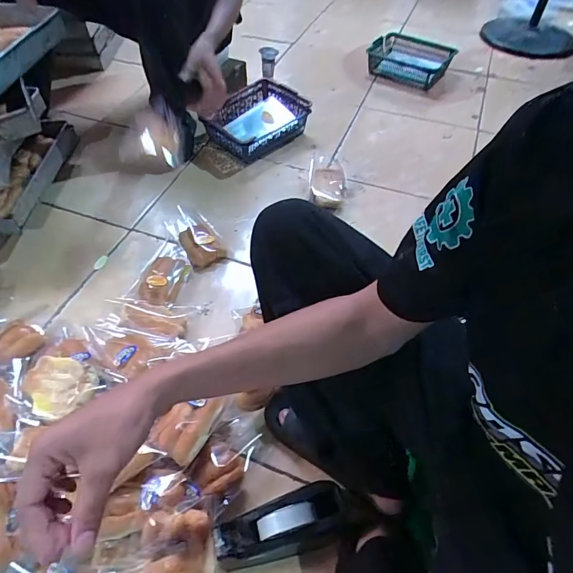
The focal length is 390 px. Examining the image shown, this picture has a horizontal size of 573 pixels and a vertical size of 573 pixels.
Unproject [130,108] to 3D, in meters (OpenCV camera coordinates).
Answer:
(-0.599, -0.680, 1.501)

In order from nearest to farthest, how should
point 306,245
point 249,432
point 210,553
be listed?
point 306,245 < point 210,553 < point 249,432

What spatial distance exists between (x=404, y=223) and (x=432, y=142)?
42.7cm

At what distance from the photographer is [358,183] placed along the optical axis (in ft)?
3.78

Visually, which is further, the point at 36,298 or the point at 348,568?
the point at 36,298

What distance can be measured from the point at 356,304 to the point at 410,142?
1056 millimetres

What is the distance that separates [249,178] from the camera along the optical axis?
118.6 cm

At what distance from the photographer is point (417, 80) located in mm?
1518

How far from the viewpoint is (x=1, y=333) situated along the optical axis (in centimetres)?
77.4

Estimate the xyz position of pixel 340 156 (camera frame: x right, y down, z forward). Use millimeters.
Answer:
(168, -405, 1219)

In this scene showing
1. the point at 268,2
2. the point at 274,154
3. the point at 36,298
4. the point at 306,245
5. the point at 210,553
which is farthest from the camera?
the point at 268,2

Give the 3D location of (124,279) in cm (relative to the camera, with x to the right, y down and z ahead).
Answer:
(-40.0, -1.8, 96.8)

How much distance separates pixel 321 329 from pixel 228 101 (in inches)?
45.08

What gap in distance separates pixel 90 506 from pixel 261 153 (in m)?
1.10

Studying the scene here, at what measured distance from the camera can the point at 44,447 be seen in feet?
1.01

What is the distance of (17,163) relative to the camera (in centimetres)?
106.7

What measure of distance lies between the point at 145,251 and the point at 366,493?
757 mm

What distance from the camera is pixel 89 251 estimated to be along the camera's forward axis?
42.07 inches

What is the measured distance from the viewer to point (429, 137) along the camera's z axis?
1.30m

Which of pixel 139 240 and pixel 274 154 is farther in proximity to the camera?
pixel 274 154

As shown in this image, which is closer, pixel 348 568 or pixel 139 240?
pixel 348 568

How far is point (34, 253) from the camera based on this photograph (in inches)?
39.21

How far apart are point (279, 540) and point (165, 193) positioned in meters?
0.89
